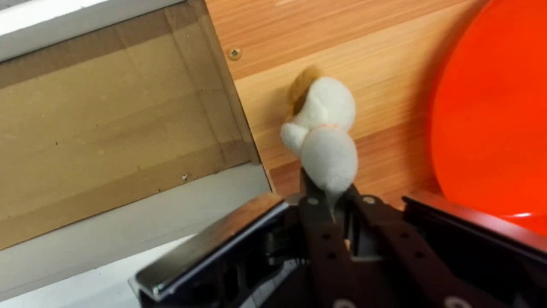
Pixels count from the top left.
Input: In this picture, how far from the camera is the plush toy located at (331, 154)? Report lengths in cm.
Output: 14.4
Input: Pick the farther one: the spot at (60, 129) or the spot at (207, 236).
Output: spot at (60, 129)
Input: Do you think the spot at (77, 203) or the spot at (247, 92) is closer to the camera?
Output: spot at (247, 92)
